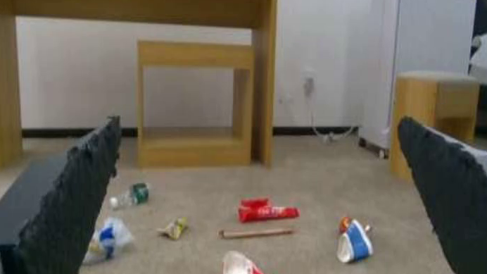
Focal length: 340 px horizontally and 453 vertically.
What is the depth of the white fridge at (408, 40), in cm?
203.7
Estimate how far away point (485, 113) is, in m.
2.700
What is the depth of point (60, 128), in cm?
216.3
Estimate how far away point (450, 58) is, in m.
2.064
